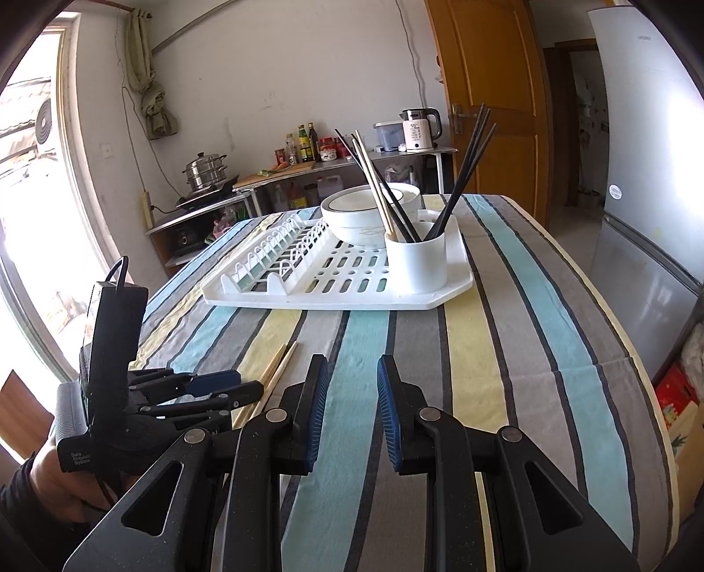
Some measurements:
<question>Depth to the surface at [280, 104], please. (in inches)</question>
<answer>The photo places the surface at [280, 104] at a depth of 54.7in.</answer>
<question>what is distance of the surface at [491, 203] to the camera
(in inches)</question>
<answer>Looking through the camera, the surface at [491, 203] is about 20.6in away.</answer>
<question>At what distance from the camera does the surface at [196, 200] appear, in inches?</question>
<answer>The camera is separated from the surface at [196, 200] by 50.2in.</answer>
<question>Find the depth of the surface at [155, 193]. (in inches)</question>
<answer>In camera coordinates, the surface at [155, 193] has a depth of 53.0in.</answer>
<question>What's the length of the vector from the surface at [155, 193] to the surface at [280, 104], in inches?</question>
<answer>The 3D distance between the surface at [155, 193] and the surface at [280, 104] comes to 39.2in.</answer>
